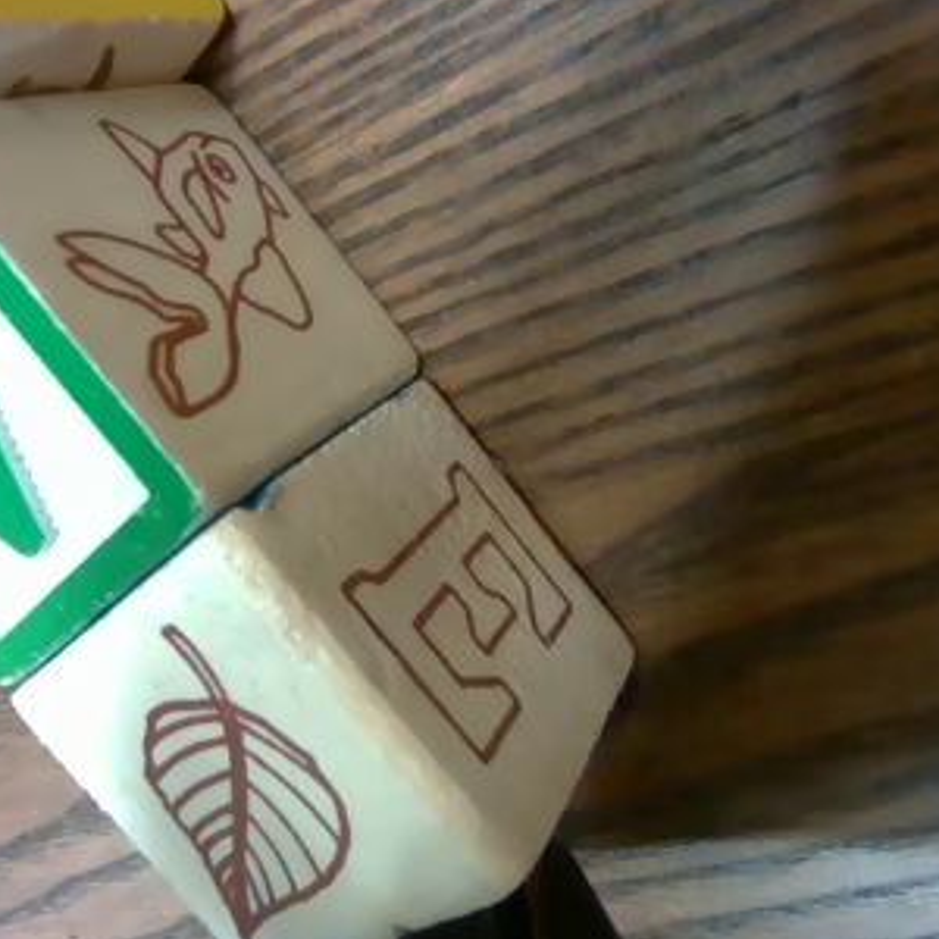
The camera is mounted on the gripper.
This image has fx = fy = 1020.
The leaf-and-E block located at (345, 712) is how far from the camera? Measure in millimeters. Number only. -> 64
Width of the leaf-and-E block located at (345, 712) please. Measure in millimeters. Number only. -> 40
